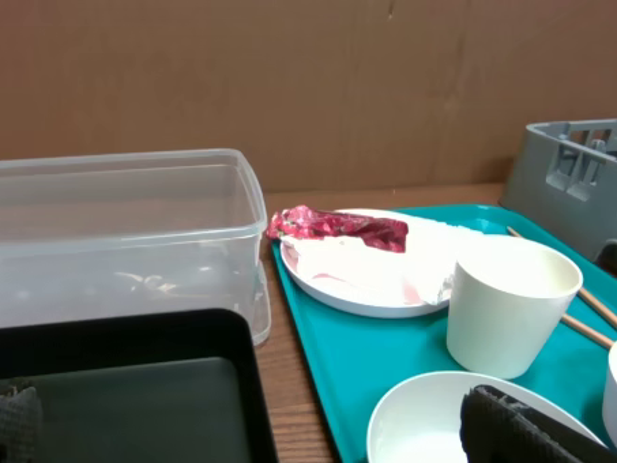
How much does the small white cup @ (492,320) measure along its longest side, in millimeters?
close to 102 millimeters
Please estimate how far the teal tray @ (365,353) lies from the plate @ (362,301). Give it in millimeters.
It comes to 43 millimeters.
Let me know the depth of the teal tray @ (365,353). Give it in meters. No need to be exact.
Approximately 0.34 meters.
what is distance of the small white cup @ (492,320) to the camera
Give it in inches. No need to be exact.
Depth: 11 inches.
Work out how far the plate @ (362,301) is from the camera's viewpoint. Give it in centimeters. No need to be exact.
36 centimeters from the camera.
